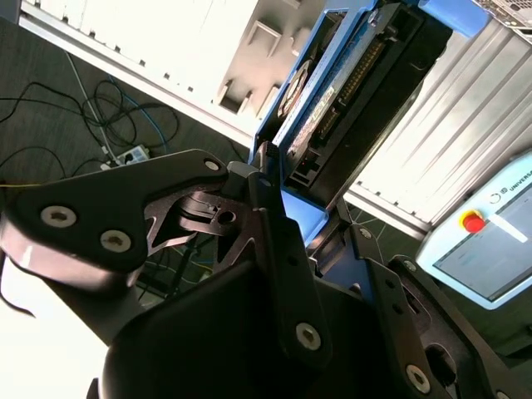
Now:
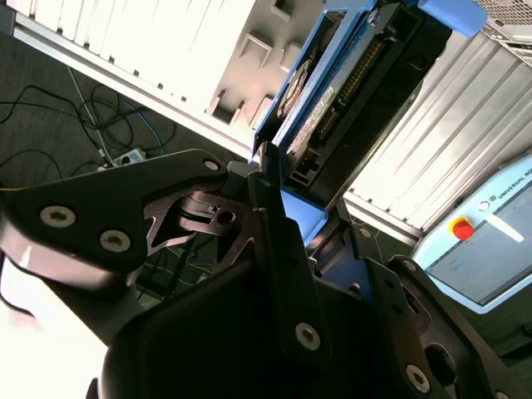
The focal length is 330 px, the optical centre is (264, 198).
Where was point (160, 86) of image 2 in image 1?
[166, 75]
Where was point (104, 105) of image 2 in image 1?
[107, 102]
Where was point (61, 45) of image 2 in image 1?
[67, 34]
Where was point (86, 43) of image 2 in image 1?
[92, 32]
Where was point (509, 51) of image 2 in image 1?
[523, 38]
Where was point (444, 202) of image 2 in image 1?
[453, 195]
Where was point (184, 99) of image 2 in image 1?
[190, 89]
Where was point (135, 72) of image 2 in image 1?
[142, 62]
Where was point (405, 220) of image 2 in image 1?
[413, 214]
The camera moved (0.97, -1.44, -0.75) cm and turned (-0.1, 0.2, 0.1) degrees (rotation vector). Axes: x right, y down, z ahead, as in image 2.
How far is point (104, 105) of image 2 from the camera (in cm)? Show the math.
Same point in image 1: (107, 102)
Lens distortion: small
Without the rotation = (107, 102) rotated by (0.1, -0.2, -0.1) degrees = (105, 101)
Parallax in y = 101 - 105 = -4 px, too small to triangulate
Estimated depth: about 138.3 cm
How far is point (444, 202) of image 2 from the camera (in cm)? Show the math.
Same point in image 1: (453, 195)
Lens distortion: small
Without the rotation = (453, 195) rotated by (0.1, -0.2, -0.1) degrees = (451, 194)
Parallax in y = 194 - 202 = -8 px, too small to triangulate
Estimated depth: about 57.5 cm
